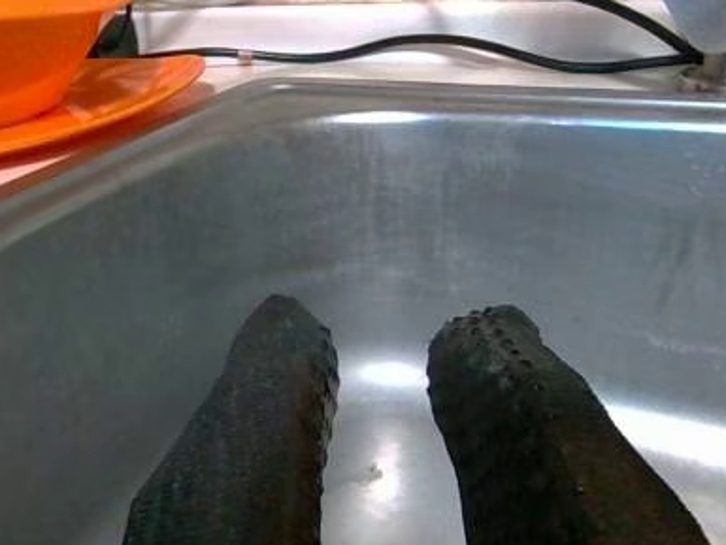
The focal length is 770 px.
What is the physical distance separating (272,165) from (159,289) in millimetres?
89

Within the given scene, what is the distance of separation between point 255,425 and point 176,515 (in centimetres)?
1.2

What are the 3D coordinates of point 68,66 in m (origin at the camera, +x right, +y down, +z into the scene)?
(-0.156, -0.109, 0.393)

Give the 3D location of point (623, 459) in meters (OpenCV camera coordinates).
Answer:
(0.024, 0.017, 0.069)

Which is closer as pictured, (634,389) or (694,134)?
(694,134)

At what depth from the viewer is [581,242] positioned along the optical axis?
1.255ft

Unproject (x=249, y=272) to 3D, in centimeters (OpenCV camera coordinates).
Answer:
(-6.0, 0.0, 39.4)

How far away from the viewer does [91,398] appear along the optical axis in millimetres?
316

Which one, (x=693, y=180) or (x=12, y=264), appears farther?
(x=693, y=180)

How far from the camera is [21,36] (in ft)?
1.141

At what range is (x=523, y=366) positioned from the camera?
0.266 ft

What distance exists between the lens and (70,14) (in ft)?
1.181

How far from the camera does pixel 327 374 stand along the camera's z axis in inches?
3.60

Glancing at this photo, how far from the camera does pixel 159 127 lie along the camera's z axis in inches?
14.72

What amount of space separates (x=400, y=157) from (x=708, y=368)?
0.621ft

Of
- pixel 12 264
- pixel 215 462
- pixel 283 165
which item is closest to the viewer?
pixel 215 462

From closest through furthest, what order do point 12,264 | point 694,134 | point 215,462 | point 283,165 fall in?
1. point 215,462
2. point 12,264
3. point 694,134
4. point 283,165

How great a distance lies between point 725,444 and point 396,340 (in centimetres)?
17.7

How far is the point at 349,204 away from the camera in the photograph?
405 millimetres

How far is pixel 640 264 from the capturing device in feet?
1.231

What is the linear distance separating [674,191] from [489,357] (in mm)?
306

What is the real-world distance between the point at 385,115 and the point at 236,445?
34.3 cm
